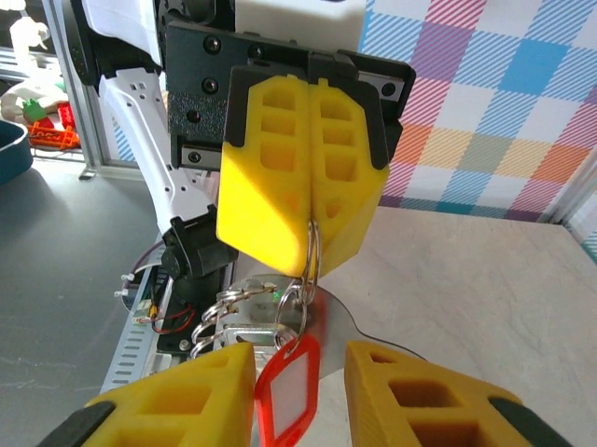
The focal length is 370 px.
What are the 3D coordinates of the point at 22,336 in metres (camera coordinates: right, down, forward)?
(-0.335, 0.138, 0.448)

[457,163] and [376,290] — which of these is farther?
[457,163]

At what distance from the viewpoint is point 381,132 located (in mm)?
117

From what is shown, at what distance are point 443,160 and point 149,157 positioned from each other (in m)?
0.589

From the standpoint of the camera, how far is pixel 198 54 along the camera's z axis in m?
0.134

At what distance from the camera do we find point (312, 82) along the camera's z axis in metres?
0.127

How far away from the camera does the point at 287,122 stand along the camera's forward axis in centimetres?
11.2

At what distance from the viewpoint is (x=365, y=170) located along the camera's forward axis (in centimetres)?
10.7

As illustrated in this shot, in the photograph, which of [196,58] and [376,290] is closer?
[196,58]

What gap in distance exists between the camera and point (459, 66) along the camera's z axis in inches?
24.95

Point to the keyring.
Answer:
(312, 256)

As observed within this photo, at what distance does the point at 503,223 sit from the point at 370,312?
428 mm

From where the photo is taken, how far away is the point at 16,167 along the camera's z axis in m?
0.639

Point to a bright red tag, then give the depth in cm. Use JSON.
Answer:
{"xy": [289, 396], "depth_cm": 10.6}

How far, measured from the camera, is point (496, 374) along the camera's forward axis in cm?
50.6

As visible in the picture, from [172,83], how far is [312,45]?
0.196 ft

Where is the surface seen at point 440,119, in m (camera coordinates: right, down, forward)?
(0.281, -0.202, 0.700)

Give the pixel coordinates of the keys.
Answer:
(252, 316)

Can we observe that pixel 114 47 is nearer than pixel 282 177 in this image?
No

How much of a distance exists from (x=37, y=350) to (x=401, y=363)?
0.507 meters
